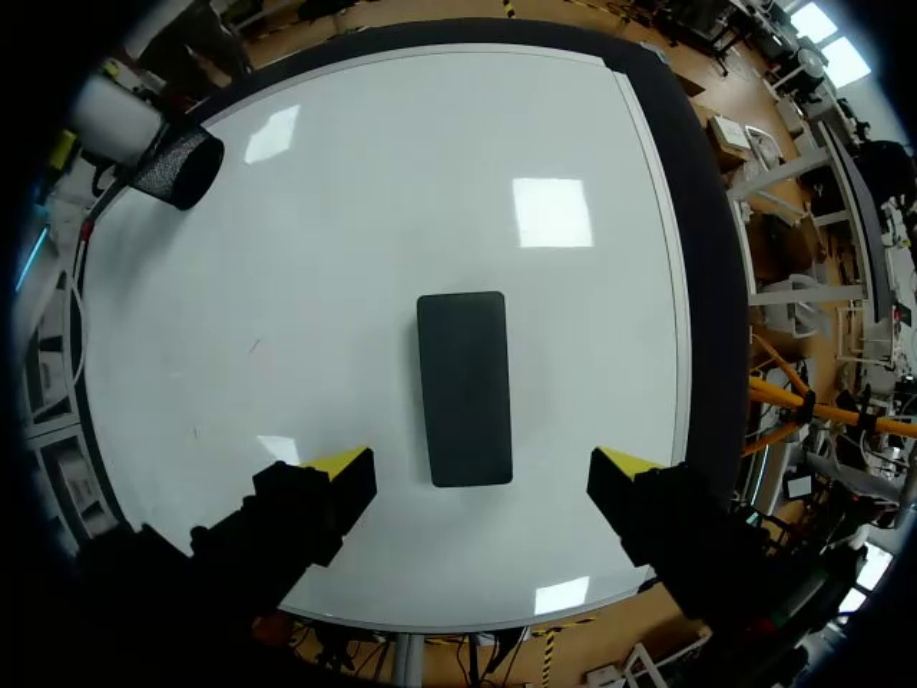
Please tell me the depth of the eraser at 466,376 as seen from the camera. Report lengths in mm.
157 millimeters
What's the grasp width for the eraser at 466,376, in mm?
46 millimeters
